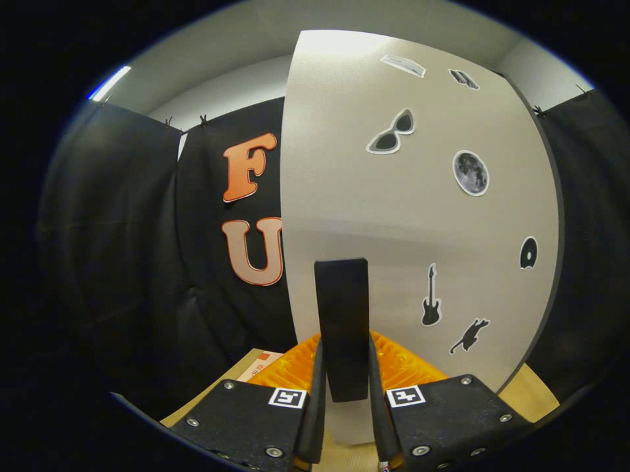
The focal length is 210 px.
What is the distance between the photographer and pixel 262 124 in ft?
2.708

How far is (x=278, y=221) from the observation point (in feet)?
2.539

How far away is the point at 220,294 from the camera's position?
0.864 m

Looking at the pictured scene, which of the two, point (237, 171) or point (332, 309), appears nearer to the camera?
point (332, 309)

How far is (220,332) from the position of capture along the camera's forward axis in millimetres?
854

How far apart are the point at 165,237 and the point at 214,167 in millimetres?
446

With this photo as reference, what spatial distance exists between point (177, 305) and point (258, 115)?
1055 mm

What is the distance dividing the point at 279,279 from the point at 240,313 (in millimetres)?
285

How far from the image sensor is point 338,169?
0.164m

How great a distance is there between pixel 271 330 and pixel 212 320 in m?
0.303

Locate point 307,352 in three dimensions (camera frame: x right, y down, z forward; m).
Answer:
(-0.007, 0.081, 0.114)

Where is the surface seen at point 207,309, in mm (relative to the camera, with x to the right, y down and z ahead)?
(-512, 374, 859)

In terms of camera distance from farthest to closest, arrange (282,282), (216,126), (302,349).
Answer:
(216,126) → (282,282) → (302,349)

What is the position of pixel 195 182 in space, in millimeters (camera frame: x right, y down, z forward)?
(-602, -303, 920)

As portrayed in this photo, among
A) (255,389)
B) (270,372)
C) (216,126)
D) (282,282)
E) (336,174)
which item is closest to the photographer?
(255,389)

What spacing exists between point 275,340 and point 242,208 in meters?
0.638

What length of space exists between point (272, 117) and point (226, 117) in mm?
325

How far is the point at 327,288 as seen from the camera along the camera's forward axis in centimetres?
12.5

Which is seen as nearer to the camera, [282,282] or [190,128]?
[282,282]

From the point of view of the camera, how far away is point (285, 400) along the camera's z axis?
2.41 inches

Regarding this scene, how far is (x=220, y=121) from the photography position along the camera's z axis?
919 mm

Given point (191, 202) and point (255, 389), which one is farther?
point (191, 202)

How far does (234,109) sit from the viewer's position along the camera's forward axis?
917mm
